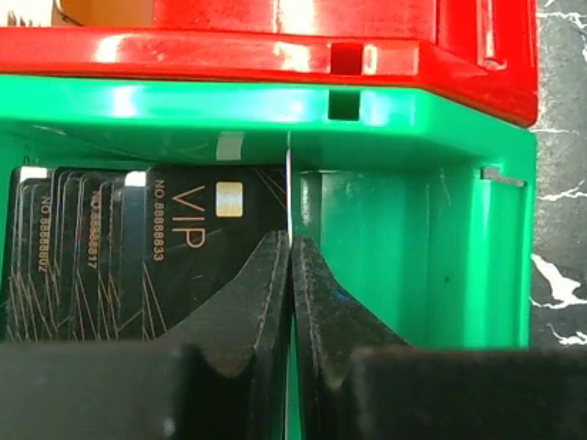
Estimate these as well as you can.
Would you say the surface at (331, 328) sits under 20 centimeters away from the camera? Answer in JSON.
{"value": true}
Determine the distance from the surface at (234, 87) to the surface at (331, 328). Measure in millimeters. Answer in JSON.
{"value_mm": 61}
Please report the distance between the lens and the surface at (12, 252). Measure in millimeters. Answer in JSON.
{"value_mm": 184}
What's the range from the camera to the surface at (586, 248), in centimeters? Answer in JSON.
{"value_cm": 19.0}
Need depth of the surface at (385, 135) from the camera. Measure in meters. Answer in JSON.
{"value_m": 0.121}
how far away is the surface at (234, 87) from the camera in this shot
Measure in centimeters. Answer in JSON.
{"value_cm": 12.0}
